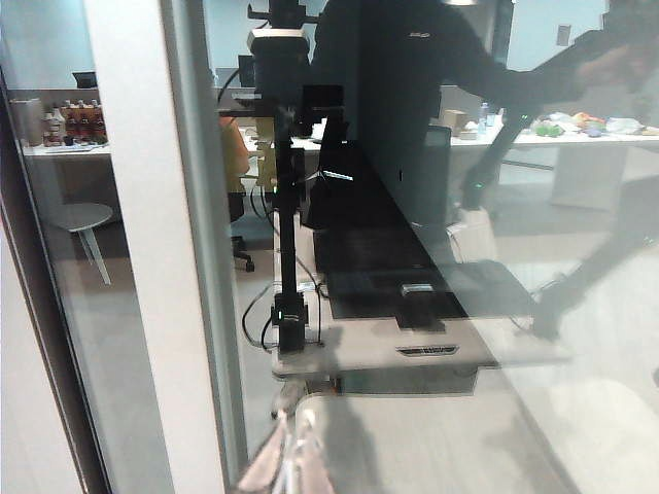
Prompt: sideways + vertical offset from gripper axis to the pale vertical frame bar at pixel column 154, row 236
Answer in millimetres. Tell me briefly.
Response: It's 100 mm left and 47 mm down.

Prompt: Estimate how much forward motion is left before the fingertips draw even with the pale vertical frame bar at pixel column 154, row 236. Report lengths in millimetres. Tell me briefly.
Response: 177 mm from the fingertips.

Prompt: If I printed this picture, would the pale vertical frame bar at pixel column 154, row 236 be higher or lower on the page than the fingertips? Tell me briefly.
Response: The pale vertical frame bar at pixel column 154, row 236 is higher in the picture.

